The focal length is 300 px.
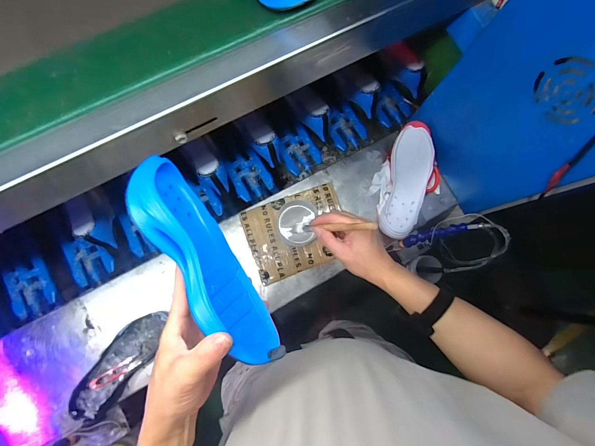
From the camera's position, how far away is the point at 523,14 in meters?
0.453

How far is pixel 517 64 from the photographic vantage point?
0.502 m

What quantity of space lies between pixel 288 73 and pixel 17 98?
18.22 inches

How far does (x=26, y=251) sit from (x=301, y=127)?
75.5 centimetres

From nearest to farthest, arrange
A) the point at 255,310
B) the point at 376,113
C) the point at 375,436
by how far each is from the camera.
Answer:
the point at 375,436, the point at 255,310, the point at 376,113

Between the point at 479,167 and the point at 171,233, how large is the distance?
68.8 cm

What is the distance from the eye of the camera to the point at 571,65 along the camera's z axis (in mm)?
421

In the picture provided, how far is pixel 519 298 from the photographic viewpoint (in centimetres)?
166.6

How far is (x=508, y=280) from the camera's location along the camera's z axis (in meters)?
1.673

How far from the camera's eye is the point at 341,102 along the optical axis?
841 mm

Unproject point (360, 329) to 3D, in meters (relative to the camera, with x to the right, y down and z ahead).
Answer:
(0.178, 0.300, 0.851)

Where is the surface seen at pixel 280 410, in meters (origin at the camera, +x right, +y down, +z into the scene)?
(-0.018, 0.201, 0.325)

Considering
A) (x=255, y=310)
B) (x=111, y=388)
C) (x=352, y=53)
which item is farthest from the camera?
(x=111, y=388)

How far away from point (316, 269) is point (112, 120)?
1.641 ft

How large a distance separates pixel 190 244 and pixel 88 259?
1.870ft

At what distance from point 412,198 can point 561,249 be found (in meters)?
1.050

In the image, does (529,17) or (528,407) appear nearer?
(528,407)

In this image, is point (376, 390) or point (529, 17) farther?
point (529, 17)

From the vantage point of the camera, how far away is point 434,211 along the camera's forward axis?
780mm

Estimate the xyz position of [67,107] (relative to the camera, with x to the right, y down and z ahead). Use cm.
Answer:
(-26.2, -13.2, 34.4)

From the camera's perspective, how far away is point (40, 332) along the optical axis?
66.1 centimetres

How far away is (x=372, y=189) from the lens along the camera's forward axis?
76.5 cm

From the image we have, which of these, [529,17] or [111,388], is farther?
[111,388]
